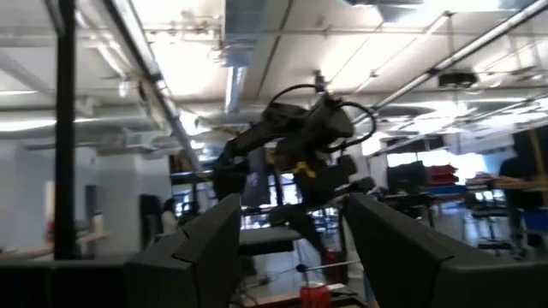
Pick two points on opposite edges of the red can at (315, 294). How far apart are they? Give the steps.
True size ~ 6.3 cm
Edge pixels: (300, 294), (330, 294)
Apparent size = 330 - 300 = 30 px
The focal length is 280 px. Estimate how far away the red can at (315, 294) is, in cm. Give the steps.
Distance = focal length * true size / apparent size = 280 * 6.3 / 30 = 58.8 cm
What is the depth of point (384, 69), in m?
3.940
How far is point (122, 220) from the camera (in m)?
4.753
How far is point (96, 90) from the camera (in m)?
3.784
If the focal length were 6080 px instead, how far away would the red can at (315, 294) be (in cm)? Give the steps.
Distance = focal length * true size / apparent size = 6080 * 6.3 / 30 = 1276.8 cm
